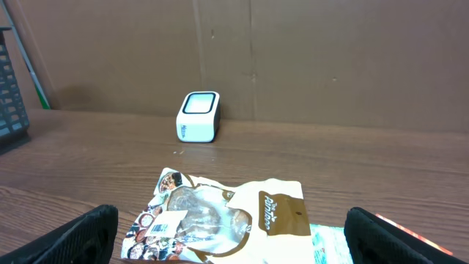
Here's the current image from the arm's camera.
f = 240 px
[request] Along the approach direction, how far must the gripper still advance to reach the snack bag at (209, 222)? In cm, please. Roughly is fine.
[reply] 16cm
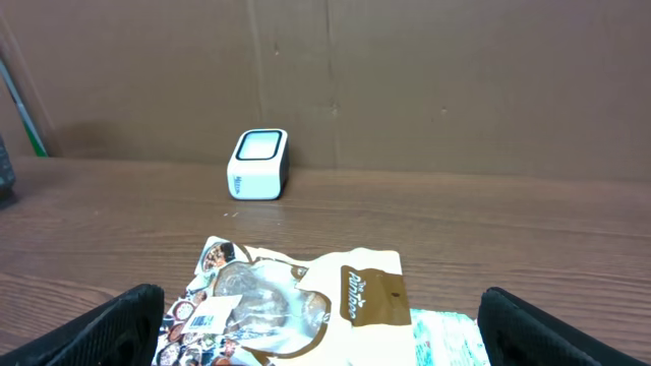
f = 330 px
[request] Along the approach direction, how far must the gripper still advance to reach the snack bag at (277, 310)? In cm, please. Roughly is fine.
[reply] 16cm
